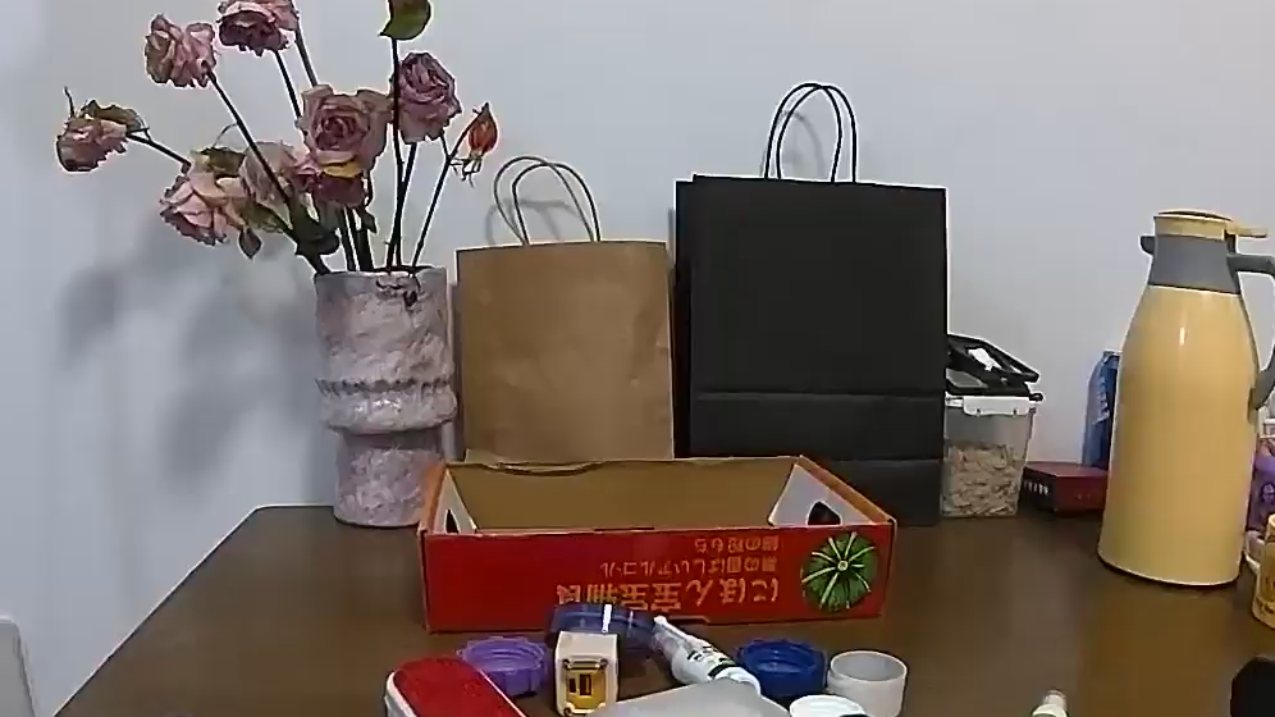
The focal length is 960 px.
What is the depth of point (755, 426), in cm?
85.4
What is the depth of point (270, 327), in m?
0.958
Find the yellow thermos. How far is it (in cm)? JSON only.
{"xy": [1178, 416], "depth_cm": 63.9}
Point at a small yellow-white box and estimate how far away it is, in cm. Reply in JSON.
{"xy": [585, 675], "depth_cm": 50.4}
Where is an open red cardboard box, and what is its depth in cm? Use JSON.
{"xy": [653, 583], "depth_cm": 62.6}
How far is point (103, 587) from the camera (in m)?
1.031
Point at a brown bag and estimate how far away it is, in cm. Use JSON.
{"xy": [563, 333], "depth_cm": 88.9}
